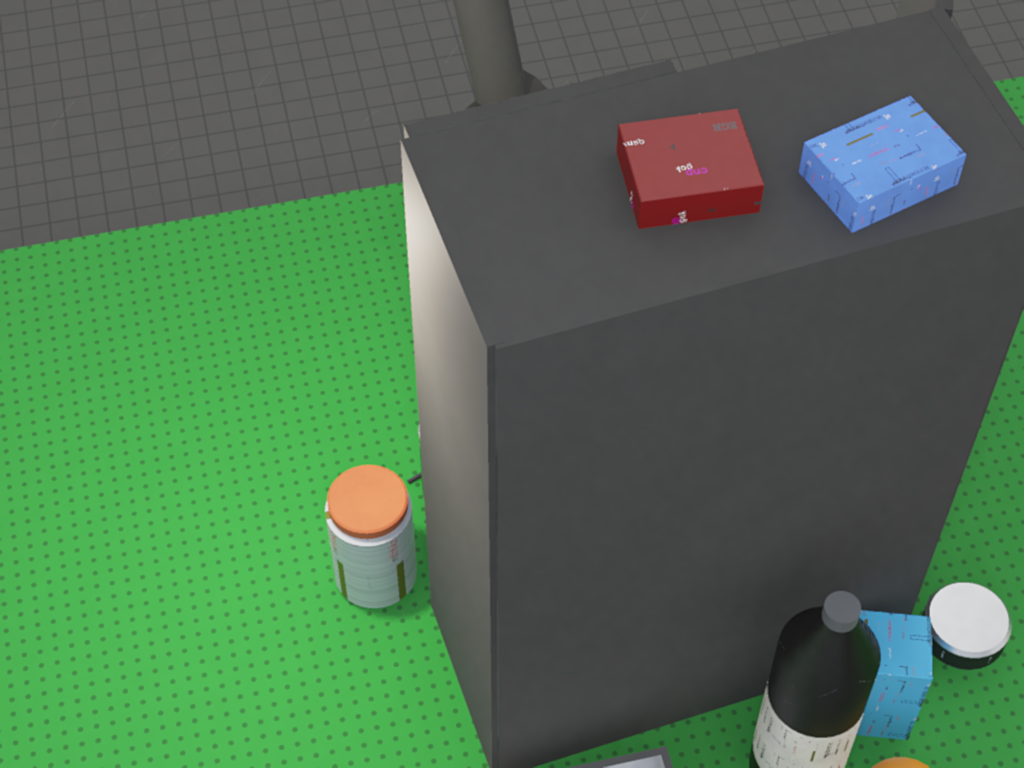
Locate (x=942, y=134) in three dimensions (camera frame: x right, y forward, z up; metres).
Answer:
(0.297, 1.290, 0.172)

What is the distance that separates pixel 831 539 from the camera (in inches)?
63.28

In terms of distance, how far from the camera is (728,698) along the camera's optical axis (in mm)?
1807

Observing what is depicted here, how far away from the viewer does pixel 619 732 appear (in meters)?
1.785

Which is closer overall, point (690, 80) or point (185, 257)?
point (690, 80)

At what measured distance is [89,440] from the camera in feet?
6.560

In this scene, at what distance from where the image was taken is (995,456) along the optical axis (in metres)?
1.991

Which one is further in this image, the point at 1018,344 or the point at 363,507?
the point at 1018,344

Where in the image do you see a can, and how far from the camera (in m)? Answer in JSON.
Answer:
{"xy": [967, 625], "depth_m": 1.833}

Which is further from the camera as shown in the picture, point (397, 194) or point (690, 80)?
point (397, 194)

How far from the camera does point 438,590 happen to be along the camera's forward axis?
70.65 inches

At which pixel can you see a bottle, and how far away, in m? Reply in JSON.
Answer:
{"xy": [817, 687], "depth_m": 1.568}

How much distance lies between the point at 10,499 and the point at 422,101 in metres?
1.624

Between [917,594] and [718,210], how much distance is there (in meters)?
0.632

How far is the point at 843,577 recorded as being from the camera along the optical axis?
1676mm

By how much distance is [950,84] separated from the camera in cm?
136.3

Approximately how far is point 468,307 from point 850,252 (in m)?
0.263

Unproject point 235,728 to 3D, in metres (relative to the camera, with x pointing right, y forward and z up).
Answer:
(-0.267, 1.805, -0.333)

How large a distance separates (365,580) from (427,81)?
1.771 metres
